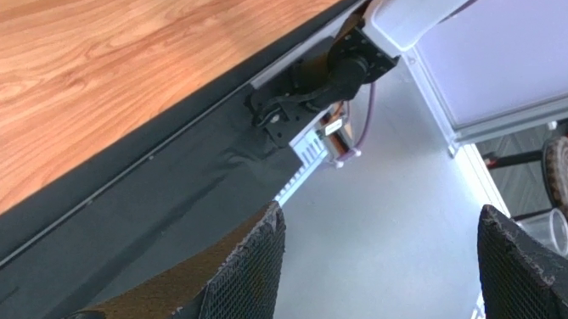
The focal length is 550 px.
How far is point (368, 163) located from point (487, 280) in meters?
0.64

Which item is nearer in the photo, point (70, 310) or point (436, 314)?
point (70, 310)

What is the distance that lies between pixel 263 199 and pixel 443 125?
17.63 inches

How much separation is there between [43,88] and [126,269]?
162 mm

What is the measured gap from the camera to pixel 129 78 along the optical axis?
53.9 cm

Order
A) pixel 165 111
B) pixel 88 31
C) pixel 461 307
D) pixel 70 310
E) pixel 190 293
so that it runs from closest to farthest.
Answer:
pixel 190 293 → pixel 70 310 → pixel 88 31 → pixel 165 111 → pixel 461 307

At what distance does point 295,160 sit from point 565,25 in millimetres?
458

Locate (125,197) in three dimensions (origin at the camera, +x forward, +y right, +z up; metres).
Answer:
(0.508, -0.133, -0.032)

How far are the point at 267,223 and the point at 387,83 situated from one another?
736 millimetres

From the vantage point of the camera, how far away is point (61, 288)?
1.497 ft

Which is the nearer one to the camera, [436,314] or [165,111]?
[165,111]

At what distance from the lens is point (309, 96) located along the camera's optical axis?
638 millimetres

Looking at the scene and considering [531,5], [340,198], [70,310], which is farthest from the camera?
[531,5]

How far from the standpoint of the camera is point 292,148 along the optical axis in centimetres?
66.0

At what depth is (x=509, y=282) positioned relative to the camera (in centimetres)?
10.4

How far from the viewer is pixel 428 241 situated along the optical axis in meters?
0.81

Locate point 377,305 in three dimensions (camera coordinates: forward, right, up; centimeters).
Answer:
(70.4, 12.1, -18.8)

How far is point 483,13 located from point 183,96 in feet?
1.63

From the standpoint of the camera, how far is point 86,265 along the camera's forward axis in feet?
1.55

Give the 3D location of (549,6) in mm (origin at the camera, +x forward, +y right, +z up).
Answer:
(753, 390, 227)

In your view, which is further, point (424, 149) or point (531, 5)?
point (424, 149)

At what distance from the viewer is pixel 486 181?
100.3 centimetres

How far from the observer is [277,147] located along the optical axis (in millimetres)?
641
